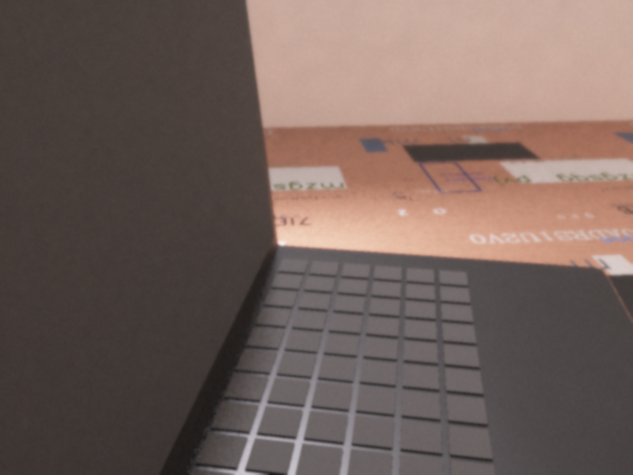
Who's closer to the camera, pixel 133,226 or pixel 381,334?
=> pixel 133,226
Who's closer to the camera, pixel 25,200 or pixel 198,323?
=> pixel 25,200
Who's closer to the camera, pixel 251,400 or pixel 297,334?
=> pixel 251,400
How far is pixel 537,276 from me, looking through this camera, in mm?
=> 367
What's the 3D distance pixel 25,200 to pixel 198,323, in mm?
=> 121
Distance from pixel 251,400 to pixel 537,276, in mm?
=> 194
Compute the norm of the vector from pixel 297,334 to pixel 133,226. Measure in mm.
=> 129
